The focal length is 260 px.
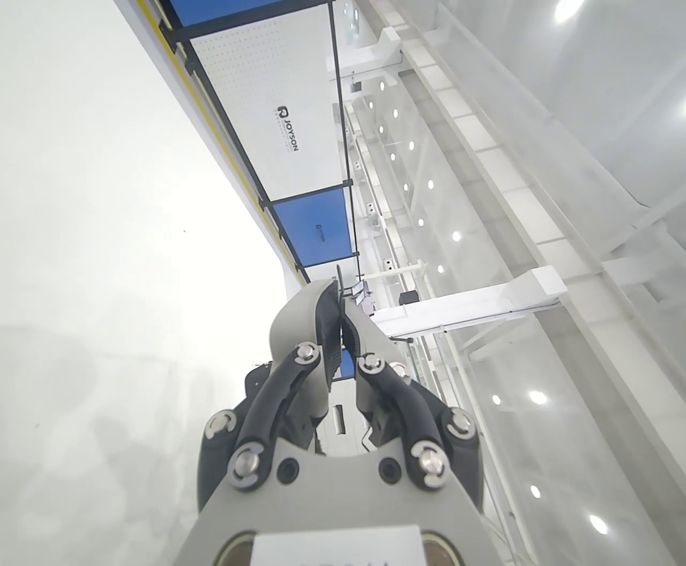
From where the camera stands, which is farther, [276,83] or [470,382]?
[470,382]

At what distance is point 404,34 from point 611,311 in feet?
18.903

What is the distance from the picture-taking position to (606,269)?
7.267 feet

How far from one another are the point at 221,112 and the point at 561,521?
569.9cm

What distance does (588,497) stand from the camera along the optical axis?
248.8cm

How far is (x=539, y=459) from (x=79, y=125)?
479.3cm

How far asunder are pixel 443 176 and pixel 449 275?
5.905ft

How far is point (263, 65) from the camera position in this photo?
1611 millimetres

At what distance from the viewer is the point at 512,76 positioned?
2.969m

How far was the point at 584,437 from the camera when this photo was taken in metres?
2.533

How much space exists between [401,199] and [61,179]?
20.562ft

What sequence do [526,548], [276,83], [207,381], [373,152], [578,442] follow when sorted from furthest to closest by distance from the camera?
1. [373,152]
2. [526,548]
3. [578,442]
4. [276,83]
5. [207,381]

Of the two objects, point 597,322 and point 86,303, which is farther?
point 597,322

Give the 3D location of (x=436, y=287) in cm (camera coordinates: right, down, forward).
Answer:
(211.6, -17.9, 516.6)

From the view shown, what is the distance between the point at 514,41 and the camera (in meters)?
2.776

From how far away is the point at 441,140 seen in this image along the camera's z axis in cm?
429.8

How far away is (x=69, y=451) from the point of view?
14.4cm

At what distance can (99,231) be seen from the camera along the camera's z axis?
198mm

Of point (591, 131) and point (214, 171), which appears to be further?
point (591, 131)

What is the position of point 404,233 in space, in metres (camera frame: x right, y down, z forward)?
(1.584, -1.445, 5.646)

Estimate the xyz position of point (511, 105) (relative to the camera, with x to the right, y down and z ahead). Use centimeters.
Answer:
(226.4, -248.1, 308.7)

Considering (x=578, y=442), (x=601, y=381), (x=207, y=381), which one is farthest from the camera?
(x=578, y=442)

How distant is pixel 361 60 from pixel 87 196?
20.575ft
